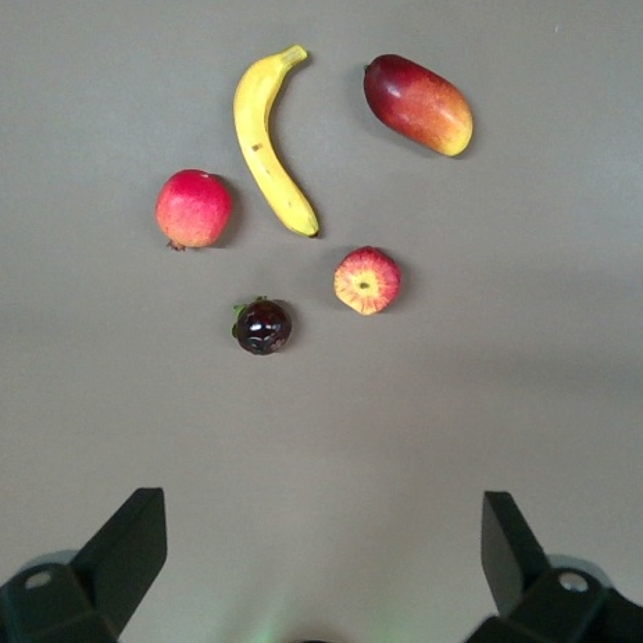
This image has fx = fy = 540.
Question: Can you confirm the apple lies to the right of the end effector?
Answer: Yes.

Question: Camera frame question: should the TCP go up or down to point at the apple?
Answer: Up.

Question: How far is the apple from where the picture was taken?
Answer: 53.6 cm.

